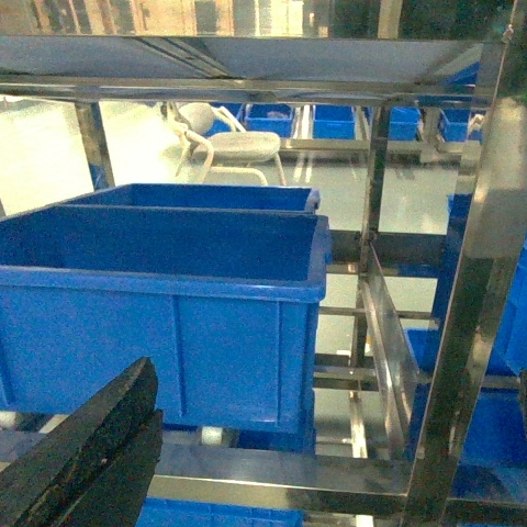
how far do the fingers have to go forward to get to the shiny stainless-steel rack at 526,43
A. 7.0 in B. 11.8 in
A
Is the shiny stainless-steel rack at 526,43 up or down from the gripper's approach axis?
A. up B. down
A
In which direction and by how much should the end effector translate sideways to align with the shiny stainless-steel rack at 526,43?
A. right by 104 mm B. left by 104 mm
A
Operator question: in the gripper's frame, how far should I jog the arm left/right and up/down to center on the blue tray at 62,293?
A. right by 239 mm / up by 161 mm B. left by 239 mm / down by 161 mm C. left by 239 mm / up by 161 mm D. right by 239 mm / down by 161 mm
B
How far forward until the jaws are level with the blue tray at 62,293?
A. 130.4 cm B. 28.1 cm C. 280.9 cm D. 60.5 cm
B
